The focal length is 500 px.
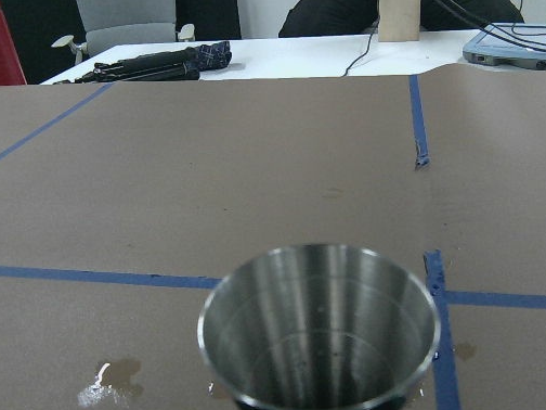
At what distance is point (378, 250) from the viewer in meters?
0.312

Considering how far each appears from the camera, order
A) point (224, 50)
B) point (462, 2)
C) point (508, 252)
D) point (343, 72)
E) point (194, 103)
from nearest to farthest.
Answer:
point (508, 252) < point (194, 103) < point (343, 72) < point (224, 50) < point (462, 2)

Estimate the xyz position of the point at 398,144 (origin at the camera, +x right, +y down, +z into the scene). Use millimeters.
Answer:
(110, -53, 441)

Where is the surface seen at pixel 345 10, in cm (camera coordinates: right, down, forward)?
(19.9, -53.7, 137.3)

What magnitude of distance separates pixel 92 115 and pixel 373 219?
38.9 centimetres

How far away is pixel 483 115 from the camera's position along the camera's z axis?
479 millimetres

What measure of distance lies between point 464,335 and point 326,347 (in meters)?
0.141

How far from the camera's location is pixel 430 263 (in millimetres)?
297

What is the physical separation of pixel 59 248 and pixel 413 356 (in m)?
0.298

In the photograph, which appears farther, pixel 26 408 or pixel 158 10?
pixel 158 10

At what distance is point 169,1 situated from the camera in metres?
2.239

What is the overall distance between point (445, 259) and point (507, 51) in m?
0.761

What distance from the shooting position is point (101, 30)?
7.562 ft

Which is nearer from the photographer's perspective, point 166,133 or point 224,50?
point 166,133

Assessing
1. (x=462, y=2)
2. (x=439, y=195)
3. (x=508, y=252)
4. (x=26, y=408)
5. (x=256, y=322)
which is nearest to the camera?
(x=256, y=322)

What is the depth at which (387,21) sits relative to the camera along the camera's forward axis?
1.140m

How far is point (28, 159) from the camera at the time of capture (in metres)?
0.492

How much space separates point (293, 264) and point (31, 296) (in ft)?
0.787

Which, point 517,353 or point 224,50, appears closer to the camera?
point 517,353

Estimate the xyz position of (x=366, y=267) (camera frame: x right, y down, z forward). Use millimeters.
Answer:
(23, 15, 121)

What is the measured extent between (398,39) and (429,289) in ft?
3.280

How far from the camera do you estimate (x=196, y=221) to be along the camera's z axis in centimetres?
36.3

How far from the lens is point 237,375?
0.118 meters
